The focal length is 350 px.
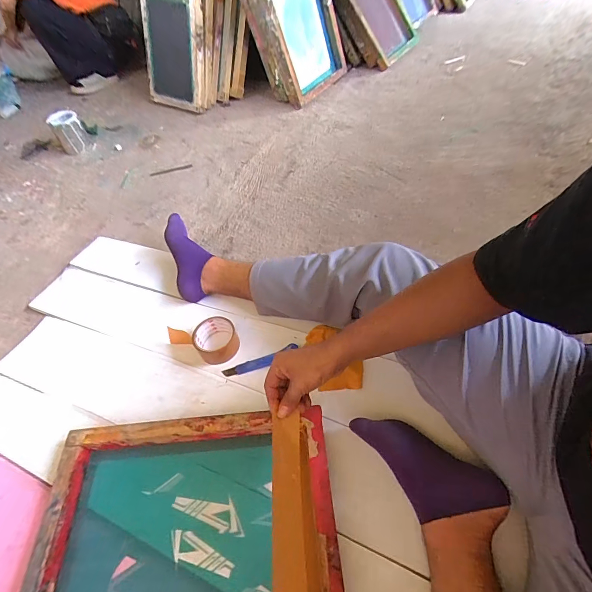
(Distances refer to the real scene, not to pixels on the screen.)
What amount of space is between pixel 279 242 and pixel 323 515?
2.087ft

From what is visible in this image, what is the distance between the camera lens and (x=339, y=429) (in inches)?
24.58

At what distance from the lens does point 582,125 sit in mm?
1040

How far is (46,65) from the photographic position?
170.6 centimetres

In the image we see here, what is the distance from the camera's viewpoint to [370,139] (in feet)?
3.902

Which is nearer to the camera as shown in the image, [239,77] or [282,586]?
[282,586]

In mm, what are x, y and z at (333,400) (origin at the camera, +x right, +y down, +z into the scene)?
(71, 196, 649)

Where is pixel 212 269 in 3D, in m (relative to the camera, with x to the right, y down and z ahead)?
(-0.193, -0.062, 0.802)

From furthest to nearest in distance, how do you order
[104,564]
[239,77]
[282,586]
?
1. [239,77]
2. [104,564]
3. [282,586]

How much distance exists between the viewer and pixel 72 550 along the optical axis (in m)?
0.537

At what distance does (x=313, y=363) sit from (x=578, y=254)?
0.326m

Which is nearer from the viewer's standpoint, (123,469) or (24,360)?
(123,469)

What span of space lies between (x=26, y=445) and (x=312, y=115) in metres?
1.284

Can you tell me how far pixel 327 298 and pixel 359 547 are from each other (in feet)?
1.330

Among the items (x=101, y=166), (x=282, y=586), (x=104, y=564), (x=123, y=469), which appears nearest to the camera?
(x=282, y=586)

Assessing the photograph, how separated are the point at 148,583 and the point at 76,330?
0.541 m

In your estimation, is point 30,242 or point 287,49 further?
point 287,49

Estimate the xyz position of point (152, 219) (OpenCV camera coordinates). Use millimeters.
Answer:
(-438, -233, 1050)

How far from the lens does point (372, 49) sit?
156.8 cm

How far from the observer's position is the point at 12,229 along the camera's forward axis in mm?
1071

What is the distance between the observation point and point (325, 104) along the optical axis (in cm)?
136.9

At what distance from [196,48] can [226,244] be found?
34.62 inches

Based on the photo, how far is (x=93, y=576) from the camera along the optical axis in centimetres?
51.7
